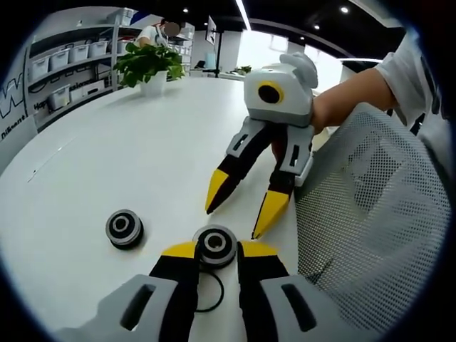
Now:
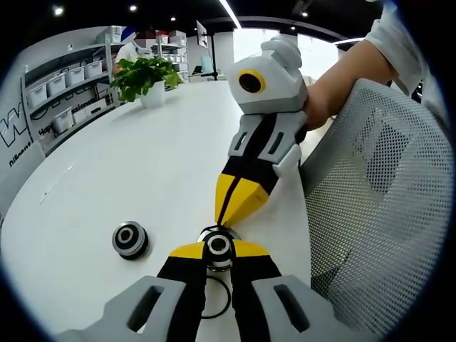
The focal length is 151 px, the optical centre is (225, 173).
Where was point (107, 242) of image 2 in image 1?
[101, 228]
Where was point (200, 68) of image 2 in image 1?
[203, 63]
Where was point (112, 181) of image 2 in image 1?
[106, 166]
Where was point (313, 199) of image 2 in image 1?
[302, 206]
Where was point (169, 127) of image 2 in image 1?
[168, 119]
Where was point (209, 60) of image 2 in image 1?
[213, 57]
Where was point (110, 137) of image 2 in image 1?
[106, 120]
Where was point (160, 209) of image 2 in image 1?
[156, 200]
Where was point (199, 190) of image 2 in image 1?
[196, 185]
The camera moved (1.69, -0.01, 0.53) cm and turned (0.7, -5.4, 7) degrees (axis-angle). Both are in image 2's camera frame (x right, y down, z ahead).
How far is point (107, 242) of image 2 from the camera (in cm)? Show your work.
In image 1: (101, 228)
Lens distortion: too large to triangulate
Estimated depth ≈ 13.0 cm
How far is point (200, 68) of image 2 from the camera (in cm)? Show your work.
In image 1: (203, 63)
Lens distortion: too large to triangulate
Estimated depth ≈ 167.1 cm
